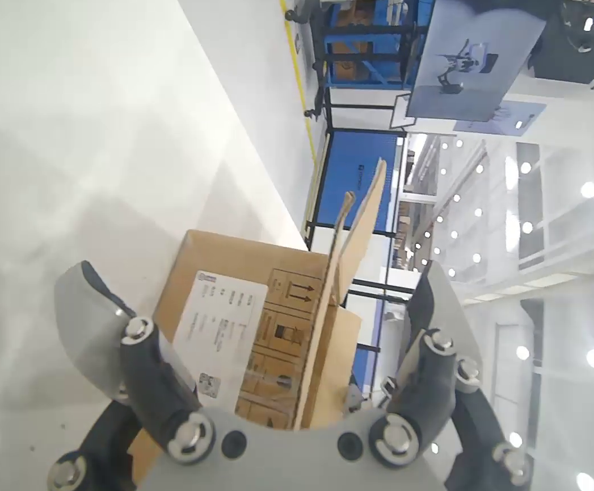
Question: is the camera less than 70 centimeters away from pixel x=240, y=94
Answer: No.

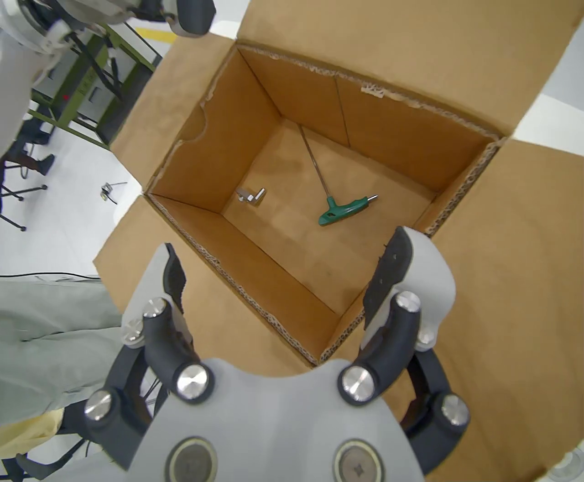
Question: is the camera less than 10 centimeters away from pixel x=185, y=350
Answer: Yes.

